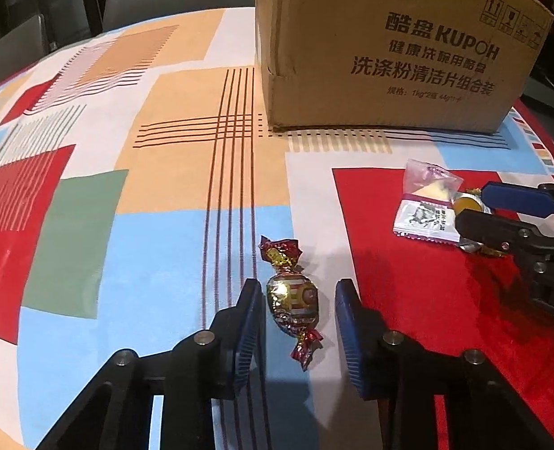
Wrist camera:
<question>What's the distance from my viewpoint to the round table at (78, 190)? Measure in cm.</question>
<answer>about 16.7 centimeters</answer>
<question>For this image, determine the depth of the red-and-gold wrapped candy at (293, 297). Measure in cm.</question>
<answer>about 11.7 centimeters</answer>
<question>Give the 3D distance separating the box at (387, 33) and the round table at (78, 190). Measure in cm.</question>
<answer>about 23.7 centimeters</answer>
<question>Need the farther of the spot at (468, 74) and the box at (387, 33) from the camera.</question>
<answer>the spot at (468, 74)</answer>
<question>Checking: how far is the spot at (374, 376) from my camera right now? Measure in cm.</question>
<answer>about 6.9 centimeters</answer>
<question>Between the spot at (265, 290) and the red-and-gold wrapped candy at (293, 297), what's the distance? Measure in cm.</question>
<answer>about 2.2 centimeters</answer>
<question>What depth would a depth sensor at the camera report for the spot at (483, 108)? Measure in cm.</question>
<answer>about 17.7 centimeters</answer>
